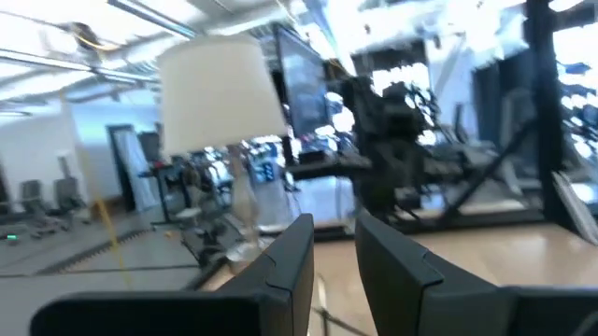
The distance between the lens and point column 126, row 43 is 4917 mm.
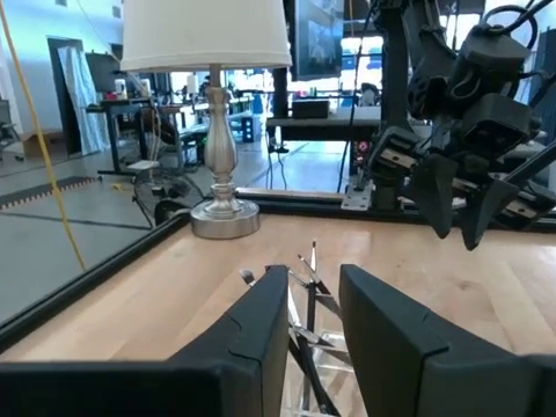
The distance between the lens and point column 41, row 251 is 2670 mm.
